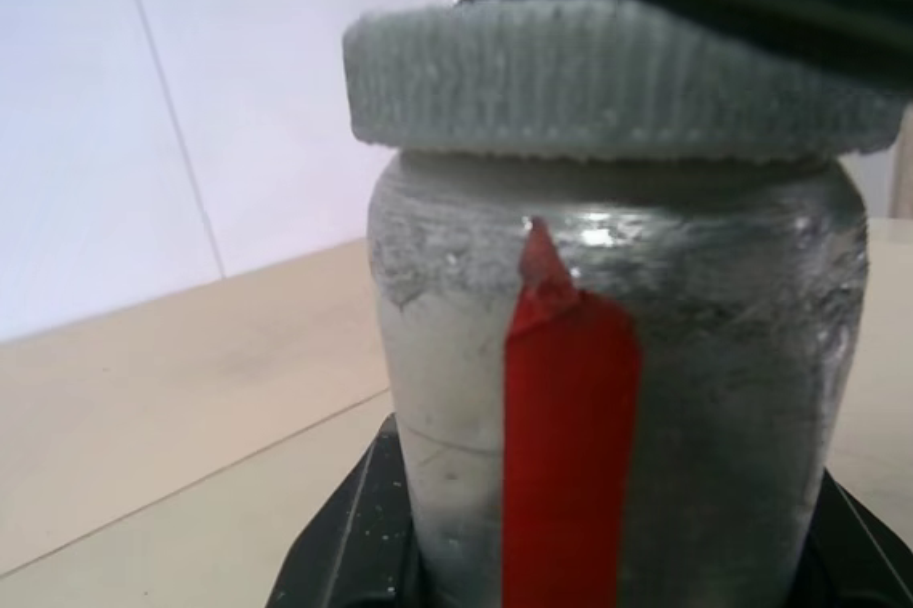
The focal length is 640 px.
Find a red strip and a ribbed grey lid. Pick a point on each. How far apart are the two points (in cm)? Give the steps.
Red strip: pixel (572, 348), depth ≈ 5.7 cm
Ribbed grey lid: pixel (589, 76), depth ≈ 5.0 cm
Offset across the image ≈ 2.2 cm
Depth offset = 5.7 - 5.0 = 0.7 cm
Total distance = sqrt(offset across the image^2 + depth offset^2) = sqrt(2.2^2 + 0.7^2) = 2.3 cm
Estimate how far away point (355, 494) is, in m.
0.070
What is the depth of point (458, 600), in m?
0.062
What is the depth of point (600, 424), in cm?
5.8
